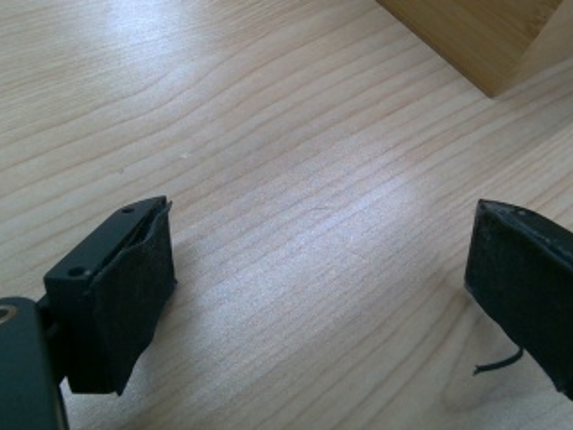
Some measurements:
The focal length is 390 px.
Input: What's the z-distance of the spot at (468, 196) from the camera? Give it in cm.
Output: Looks like 11.9 cm.
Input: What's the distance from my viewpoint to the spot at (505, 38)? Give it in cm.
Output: I'd estimate 12.3 cm.
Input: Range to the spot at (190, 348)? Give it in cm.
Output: 9.6 cm from the camera.
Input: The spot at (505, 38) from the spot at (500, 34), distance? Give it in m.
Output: roughly 0.002 m
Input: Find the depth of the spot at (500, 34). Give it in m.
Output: The spot at (500, 34) sits about 0.123 m away.
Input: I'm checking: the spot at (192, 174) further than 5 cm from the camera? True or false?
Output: true
